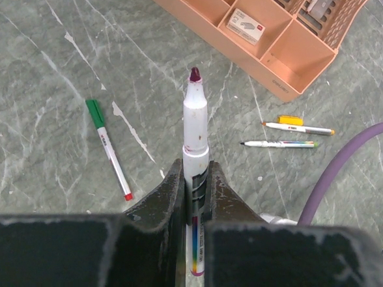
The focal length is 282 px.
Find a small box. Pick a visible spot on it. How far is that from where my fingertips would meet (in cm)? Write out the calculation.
Where the fingertips would meet: pixel (201, 165), depth ≈ 14.9 cm
Small box: pixel (245, 27), depth ≈ 42.7 cm
Forward = object depth − fingertip depth = 42.7 − 14.9 = 27.8 cm
Right of the fingertips ≈ 5.5 cm
Down from the fingertips ≈ -17.8 cm
Total distance = √(forward² + right² + down²) = √(27.8² + 5.5² + (-17.8)²) = 33.5 cm
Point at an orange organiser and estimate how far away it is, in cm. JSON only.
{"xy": [198, 4], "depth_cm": 43.1}
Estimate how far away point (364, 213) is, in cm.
46.9
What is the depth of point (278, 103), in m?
0.466
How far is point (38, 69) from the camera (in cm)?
36.3
